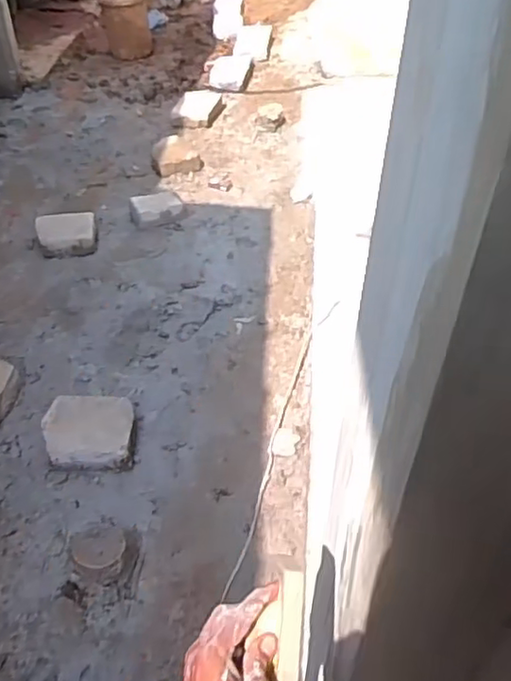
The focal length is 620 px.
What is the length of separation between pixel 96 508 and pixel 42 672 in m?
0.371

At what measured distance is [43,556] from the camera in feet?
4.573

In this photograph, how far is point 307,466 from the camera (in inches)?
59.33

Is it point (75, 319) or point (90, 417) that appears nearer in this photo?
point (90, 417)

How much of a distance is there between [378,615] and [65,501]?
1.160 metres

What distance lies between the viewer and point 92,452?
1.506 m

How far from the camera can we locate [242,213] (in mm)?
2478

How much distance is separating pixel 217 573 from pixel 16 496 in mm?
536

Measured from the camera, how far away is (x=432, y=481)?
38.1 centimetres

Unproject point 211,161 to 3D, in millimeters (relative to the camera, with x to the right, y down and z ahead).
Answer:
(-199, -803, 2812)

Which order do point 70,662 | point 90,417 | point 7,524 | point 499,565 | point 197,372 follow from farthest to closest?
point 197,372, point 90,417, point 7,524, point 70,662, point 499,565

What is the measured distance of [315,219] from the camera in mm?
2275

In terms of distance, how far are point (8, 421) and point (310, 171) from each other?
159.0cm

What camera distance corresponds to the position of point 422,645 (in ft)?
1.830

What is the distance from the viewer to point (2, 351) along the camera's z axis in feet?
6.049

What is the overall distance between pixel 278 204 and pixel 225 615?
210.6 centimetres

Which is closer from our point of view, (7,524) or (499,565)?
(499,565)

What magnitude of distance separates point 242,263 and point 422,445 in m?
1.910

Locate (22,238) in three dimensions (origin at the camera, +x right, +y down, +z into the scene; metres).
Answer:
(-0.873, -0.381, 2.342)

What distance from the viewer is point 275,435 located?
1627mm

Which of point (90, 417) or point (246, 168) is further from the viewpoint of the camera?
point (246, 168)

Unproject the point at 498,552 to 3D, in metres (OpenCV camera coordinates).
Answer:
(0.172, 0.150, 0.440)

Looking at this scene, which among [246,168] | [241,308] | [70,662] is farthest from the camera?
[246,168]
